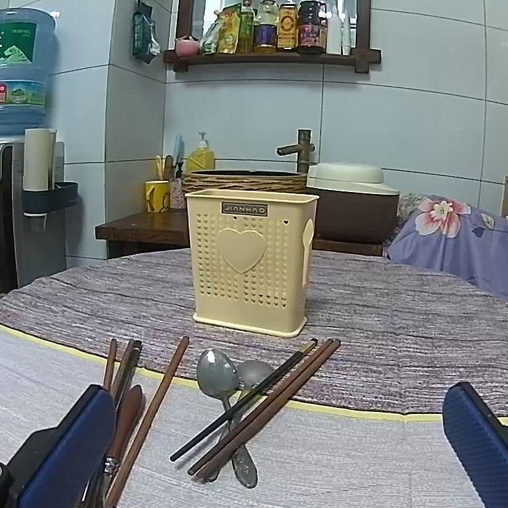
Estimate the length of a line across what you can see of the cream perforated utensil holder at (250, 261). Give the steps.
Real size ≈ 13.5 cm
Edge pixels: (192, 256), (308, 267)
Apparent size = sqrt((308 - 192)^2 + (267 - 256)^2) = 117 px
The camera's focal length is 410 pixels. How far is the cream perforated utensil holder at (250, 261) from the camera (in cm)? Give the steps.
Depth = focal length * real size / apparent size = 410 * 13.5 / 117 = 47.3 cm
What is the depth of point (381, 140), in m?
1.337
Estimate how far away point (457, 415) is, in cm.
9.8
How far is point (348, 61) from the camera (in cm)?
123.4
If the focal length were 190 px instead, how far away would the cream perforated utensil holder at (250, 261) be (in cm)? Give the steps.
Depth = focal length * real size / apparent size = 190 * 13.5 / 117 = 21.9 cm
